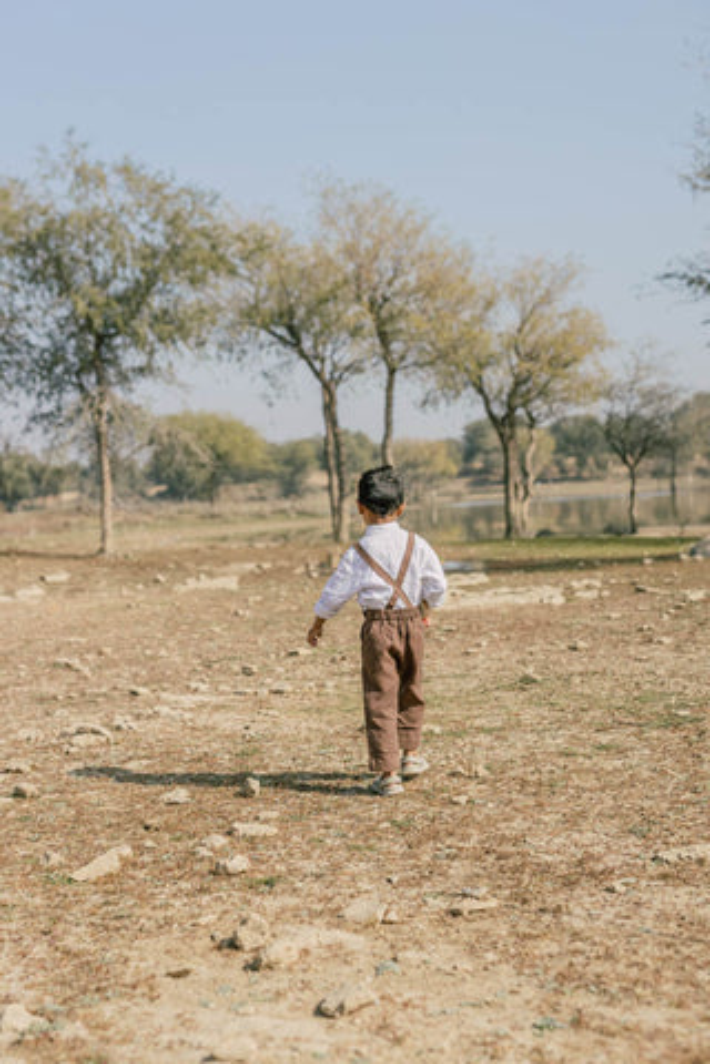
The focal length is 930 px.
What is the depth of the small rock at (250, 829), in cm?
447.3
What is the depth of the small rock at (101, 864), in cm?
407.8
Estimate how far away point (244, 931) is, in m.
3.266
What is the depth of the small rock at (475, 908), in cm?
347.1
